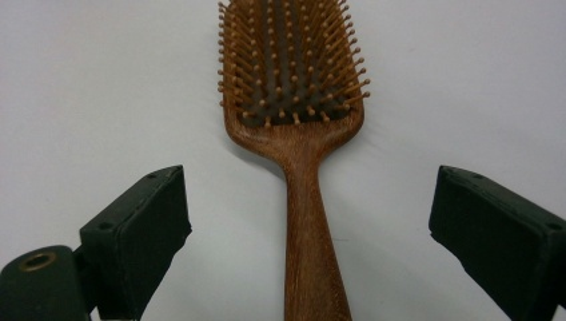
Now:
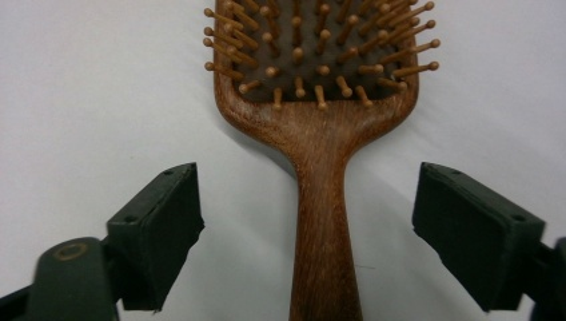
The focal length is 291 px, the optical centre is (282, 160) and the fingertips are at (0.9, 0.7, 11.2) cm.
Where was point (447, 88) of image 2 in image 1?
[388, 113]
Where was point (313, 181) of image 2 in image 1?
[295, 174]
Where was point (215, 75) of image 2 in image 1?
[225, 110]
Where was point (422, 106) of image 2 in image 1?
[370, 125]
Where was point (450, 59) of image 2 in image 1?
[387, 94]
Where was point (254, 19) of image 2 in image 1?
[250, 74]
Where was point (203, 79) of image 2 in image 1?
[216, 119]
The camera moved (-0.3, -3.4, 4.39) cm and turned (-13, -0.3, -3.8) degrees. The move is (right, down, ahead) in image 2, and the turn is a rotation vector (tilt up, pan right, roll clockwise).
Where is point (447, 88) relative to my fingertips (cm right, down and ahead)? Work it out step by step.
Same point in image 1: (388, 113)
Lens distortion: small
With the camera's turn undone = (388, 113) rotated by (13, 0.3, 3.8) degrees = (402, 49)
Disparity in x = 402 - 447 = -45 px
Pixels from centre = 402 - 282 = 120 px
Depth = (focal length * move right - pixels from centre * move ahead) / disparity = (291 * (-0.3) - 120 * 4.39) / (-45) = (-87.3 - 526.8) / (-45) = -614.1 / (-45) = 13.6 cm
Right of the camera = (x - centre x) * depth / focal length = (447 - 282) * 13.6 / 291 = 7.7 cm
Down from the camera = (y - centre y) * depth / focal length = (88 - 160) * 13.6 / 291 = -3.4 cm
From the fingertips = (right, down, depth) - fingertips = (7.7, -3.4, 13.6) - (0.9, 0.7, 11.2) = (6.8, -4.1, 2.4) cm
Between the fingers? no
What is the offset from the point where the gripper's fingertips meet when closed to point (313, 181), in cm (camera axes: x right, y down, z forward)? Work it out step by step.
Same point in image 1: (295, 174)
Lens distortion: small
With the camera's turn undone = (295, 174) rotated by (13, 0.3, 3.8) degrees = (298, 108)
Disparity in y = 108 - 181 = -73 px
Pixels from centre = 108 - 160 = -52 px
Depth = (focal length * move down - pixels from centre * move ahead) / disparity = (291 * (-3.4) - (-52) * 4.39) / (-73) = (-989.4 - (-228.28)) / (-73) = -761.12 / (-73) = 10.4 cm
Right of the camera = (x - centre x) * depth / focal length = (313 - 282) * 10.4 / 291 = 1.1 cm
Down from the camera = (y - centre y) * depth / focal length = (181 - 160) * 10.4 / 291 = 0.8 cm
From the fingertips = (right, down, depth) - fingertips = (1.1, 0.8, 10.4) - (0.9, 0.7, 11.2) = (0.2, 0.1, -0.8) cm
Between the fingers? yes
